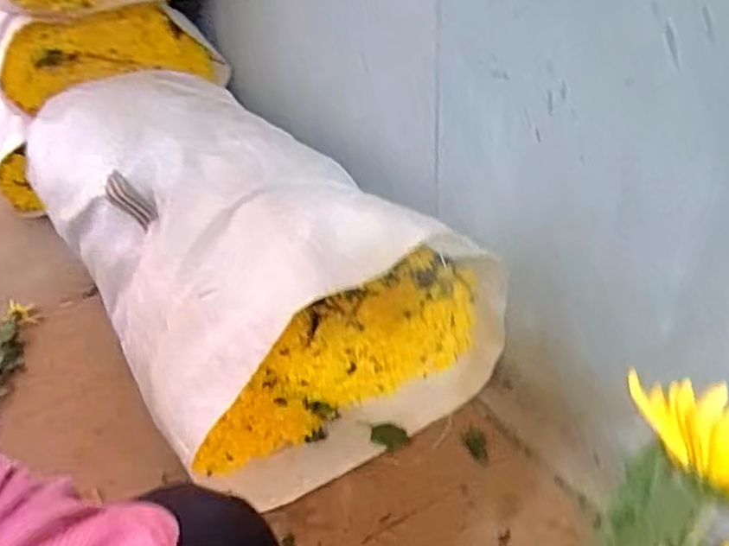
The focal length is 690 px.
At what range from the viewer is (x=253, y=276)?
807mm

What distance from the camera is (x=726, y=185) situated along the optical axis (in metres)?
0.69

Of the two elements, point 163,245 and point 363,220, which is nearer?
point 363,220

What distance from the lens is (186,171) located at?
3.445 feet

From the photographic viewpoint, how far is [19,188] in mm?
1539

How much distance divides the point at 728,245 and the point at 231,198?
64.2 centimetres

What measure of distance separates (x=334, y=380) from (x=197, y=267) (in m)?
0.26

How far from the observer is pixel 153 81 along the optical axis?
4.417ft

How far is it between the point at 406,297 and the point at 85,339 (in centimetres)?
64.0

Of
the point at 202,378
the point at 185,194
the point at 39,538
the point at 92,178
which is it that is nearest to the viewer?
the point at 39,538

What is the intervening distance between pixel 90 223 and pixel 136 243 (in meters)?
0.13

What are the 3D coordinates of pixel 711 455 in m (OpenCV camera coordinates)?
(0.123, 0.065, 0.236)

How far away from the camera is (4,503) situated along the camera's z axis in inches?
12.49

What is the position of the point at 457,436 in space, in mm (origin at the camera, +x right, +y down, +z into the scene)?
(133, 235, 980)

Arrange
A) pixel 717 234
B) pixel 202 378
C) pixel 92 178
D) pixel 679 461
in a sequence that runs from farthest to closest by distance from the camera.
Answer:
pixel 92 178
pixel 202 378
pixel 717 234
pixel 679 461

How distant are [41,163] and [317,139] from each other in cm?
61.5

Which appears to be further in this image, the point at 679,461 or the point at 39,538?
the point at 39,538

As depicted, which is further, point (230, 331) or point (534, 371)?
point (534, 371)

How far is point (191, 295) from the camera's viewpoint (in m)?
0.89

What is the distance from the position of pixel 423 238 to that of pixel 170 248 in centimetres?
39.7

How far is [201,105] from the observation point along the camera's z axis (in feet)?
4.09

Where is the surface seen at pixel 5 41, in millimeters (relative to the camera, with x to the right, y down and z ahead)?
(-831, -539, 1640)

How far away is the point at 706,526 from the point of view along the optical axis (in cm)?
24.4
